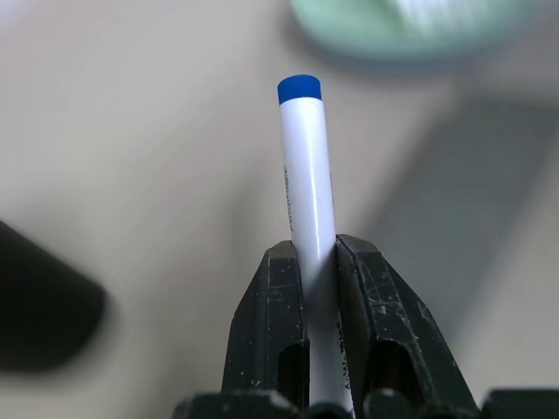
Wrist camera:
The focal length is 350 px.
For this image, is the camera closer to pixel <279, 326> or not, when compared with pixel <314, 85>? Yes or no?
yes

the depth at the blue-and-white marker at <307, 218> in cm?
9.2 centimetres

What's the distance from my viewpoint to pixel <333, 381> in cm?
8.8 centimetres

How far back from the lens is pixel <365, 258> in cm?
8.0 centimetres

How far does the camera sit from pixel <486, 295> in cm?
15.1 centimetres

